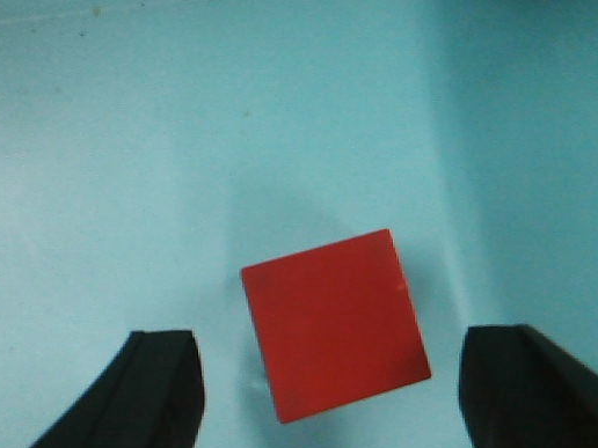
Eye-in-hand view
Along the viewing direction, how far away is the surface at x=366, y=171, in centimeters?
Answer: 17.3 centimeters
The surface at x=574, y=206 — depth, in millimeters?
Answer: 178 millimeters
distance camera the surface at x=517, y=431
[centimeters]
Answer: 8.3 centimeters
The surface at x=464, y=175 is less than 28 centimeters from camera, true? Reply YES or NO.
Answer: YES
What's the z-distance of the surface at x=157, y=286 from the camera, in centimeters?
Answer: 16.5 centimeters
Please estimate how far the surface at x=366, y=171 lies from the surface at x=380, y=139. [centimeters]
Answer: 1.1 centimeters
